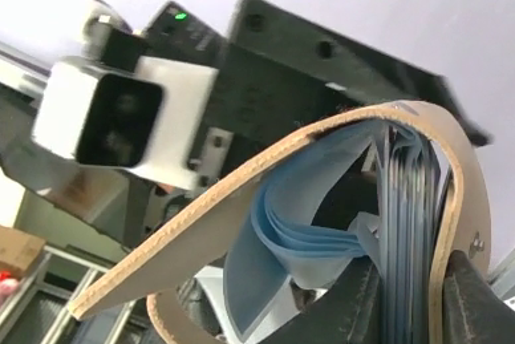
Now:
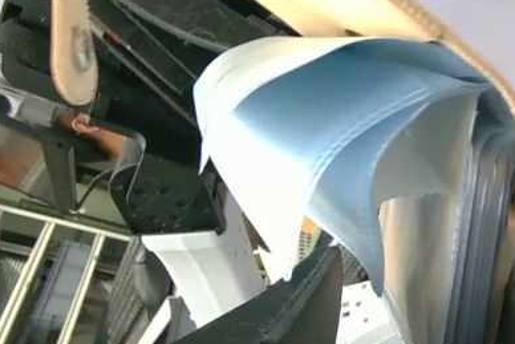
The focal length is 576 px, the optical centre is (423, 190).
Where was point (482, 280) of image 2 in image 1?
moved
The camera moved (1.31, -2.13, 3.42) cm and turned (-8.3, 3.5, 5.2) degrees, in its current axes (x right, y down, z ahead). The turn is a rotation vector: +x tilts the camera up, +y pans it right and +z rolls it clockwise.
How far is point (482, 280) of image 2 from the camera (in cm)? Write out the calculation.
Match in image 1: it moved, so can't triangulate
Depth ≈ 11.6 cm
